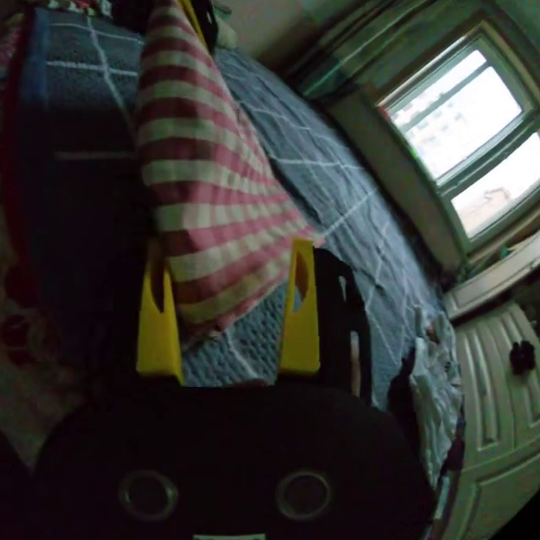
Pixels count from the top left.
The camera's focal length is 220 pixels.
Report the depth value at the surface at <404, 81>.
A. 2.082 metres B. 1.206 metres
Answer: B.
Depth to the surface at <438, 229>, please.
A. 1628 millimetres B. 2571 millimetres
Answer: A.
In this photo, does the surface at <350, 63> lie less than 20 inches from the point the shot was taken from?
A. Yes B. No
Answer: B.
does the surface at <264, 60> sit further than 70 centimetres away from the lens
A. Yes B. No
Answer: A.
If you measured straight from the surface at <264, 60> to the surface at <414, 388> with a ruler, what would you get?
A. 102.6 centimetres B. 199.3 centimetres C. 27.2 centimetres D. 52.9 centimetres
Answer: B.
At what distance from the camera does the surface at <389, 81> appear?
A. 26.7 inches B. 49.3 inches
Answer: B.
